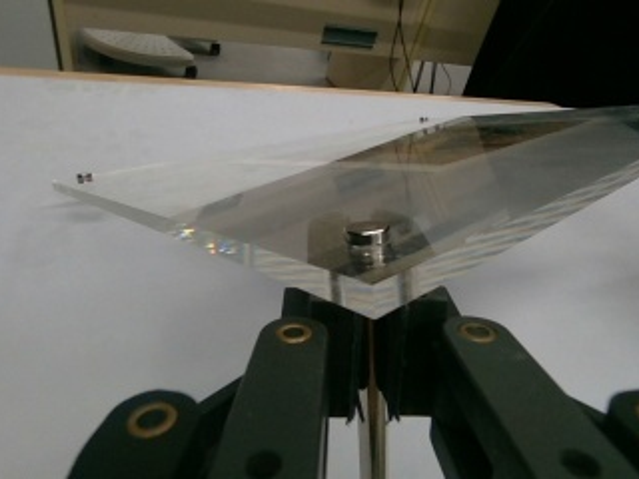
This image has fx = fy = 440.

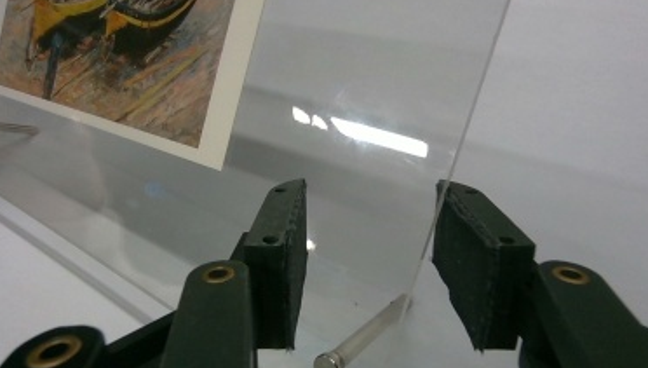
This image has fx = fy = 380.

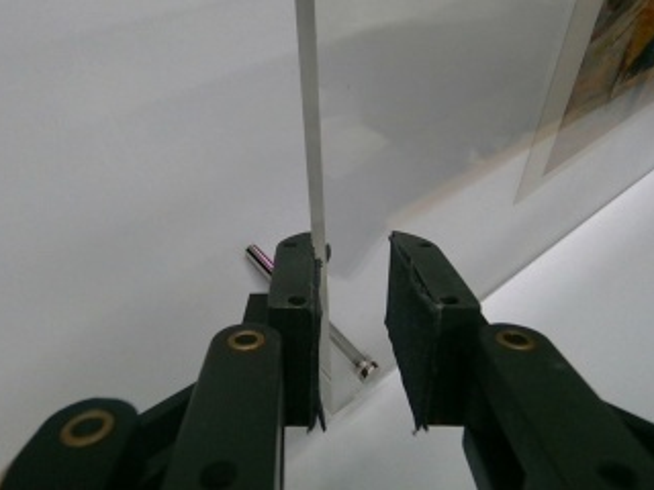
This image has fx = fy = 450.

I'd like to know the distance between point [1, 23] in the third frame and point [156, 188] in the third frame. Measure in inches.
6.1 inches

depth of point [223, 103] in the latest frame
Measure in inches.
Approximately 8.9 inches.

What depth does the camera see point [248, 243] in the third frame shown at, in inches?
Looks like 7.1 inches.

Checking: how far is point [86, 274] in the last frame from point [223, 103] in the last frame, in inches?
Straight line: 4.4 inches.

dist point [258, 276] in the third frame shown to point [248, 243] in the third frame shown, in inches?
About 0.6 inches.

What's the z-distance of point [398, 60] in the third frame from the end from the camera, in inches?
Point [398, 60] in the third frame from the end sits about 63.8 inches away.

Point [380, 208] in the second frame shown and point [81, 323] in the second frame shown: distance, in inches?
Roughly 6.1 inches.

